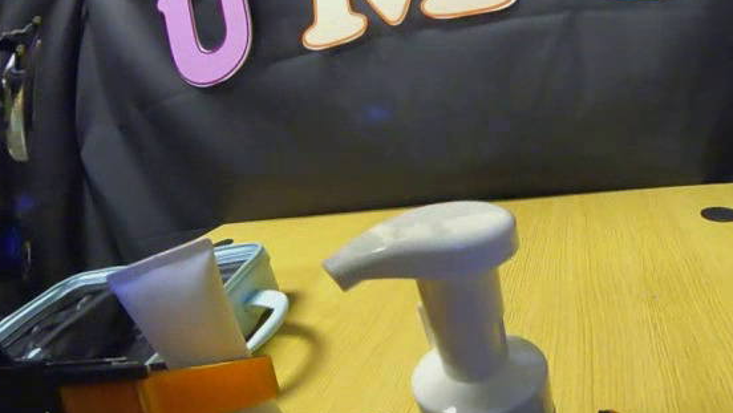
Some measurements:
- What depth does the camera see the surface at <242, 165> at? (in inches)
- Roughly 34.5 inches.
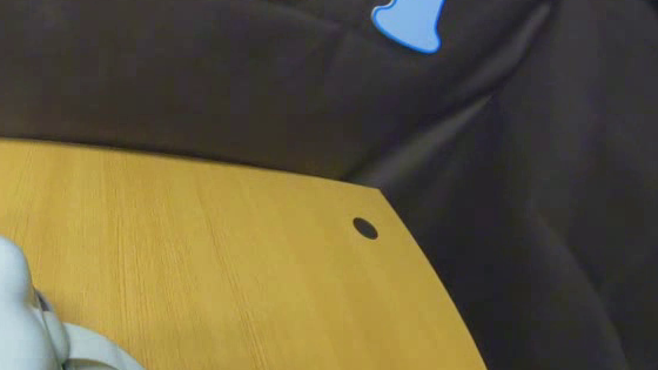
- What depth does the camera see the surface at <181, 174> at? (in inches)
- Roughly 21.6 inches.
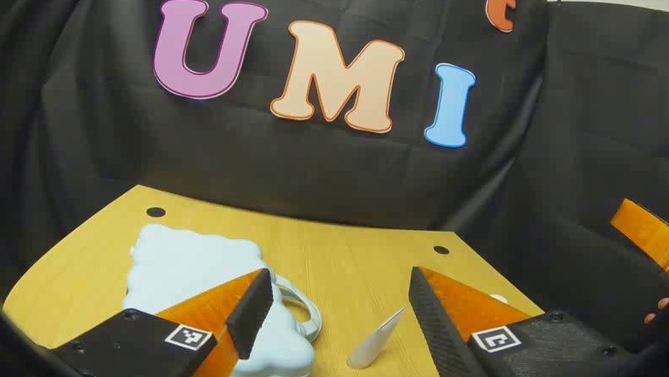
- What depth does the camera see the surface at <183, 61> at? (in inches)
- Roughly 21.6 inches.
